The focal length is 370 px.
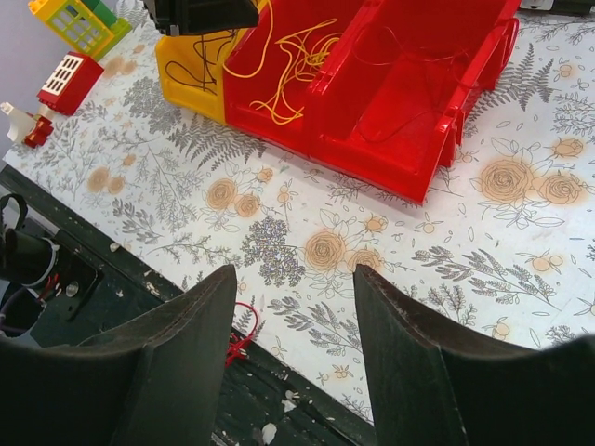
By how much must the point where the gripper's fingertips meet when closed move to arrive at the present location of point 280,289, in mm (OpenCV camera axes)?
(-16, 41, 206)

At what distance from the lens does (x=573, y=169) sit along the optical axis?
29.9 centimetres

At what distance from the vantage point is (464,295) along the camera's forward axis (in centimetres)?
29.5

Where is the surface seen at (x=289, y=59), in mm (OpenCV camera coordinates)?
(-10, -202, 437)

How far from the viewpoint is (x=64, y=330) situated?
0.437 m

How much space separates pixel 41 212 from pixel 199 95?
317 mm

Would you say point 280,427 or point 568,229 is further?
point 280,427

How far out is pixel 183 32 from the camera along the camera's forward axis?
0.300 meters

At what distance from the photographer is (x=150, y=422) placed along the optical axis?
6.6 cm

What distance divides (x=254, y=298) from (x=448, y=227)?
7.61 inches

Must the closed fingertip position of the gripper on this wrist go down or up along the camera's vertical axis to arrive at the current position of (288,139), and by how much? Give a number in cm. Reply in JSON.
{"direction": "up", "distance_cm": 10.7}

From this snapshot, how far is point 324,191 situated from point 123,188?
0.286 meters

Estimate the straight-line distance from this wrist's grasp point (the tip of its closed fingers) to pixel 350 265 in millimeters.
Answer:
196

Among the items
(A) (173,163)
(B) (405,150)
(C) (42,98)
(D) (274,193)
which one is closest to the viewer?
(B) (405,150)

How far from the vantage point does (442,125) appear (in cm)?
27.0

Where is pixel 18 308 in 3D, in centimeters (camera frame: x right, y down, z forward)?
(-37.4, 10.9, 48.3)

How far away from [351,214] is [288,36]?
22.3cm

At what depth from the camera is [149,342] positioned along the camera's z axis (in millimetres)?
72

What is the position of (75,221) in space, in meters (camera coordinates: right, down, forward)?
(-0.309, -0.008, 0.504)

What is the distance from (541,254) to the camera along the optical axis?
0.286 meters

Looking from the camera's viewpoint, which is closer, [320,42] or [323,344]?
[323,344]

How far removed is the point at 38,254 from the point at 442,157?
0.478 m

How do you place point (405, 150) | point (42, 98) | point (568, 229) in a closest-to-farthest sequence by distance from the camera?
point (568, 229) < point (405, 150) < point (42, 98)

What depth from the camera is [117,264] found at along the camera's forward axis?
1.483ft

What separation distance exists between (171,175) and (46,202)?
0.232 m

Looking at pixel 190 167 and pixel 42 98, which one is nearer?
pixel 190 167

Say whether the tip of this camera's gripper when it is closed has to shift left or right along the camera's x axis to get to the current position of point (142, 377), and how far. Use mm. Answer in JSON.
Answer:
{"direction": "left", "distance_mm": 25}
